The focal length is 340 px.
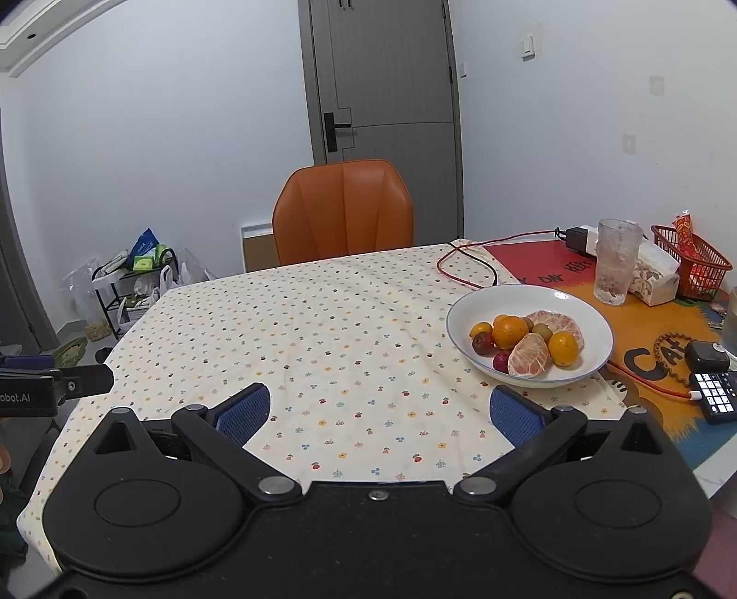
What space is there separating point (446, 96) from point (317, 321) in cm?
189.1

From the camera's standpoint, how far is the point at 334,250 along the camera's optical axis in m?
1.231

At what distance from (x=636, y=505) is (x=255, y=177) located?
216.0cm

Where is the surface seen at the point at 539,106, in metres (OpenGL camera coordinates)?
(0.618, 0.760, -1.063)

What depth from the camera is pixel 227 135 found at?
1729 mm

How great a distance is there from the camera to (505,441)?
0.927 feet

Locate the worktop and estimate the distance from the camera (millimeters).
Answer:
(349, 341), 461 millimeters

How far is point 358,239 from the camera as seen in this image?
1218 millimetres

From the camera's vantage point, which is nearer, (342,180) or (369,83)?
(342,180)

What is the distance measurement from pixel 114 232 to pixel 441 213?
7.441 feet

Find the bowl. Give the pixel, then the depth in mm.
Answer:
(585, 317), 396 mm

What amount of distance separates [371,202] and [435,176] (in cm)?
105.1

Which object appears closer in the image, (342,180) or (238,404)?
(238,404)

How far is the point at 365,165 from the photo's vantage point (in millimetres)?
1174

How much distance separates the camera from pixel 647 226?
0.702 meters

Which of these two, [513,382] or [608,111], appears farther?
[608,111]

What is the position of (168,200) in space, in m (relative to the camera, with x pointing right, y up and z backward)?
(-1.348, 0.659, -1.828)

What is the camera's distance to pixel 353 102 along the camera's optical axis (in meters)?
1.756

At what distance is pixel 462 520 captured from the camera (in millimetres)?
47
